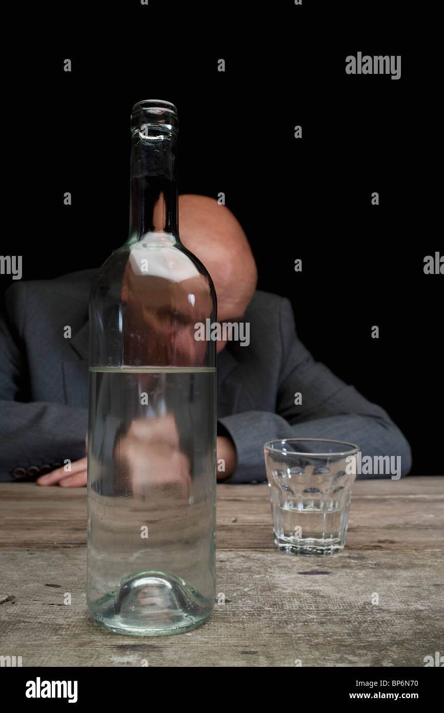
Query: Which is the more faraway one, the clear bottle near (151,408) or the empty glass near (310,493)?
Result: The empty glass, it's more distant.
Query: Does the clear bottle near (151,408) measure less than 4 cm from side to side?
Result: no
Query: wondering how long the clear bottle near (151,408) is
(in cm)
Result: 30.4 cm.
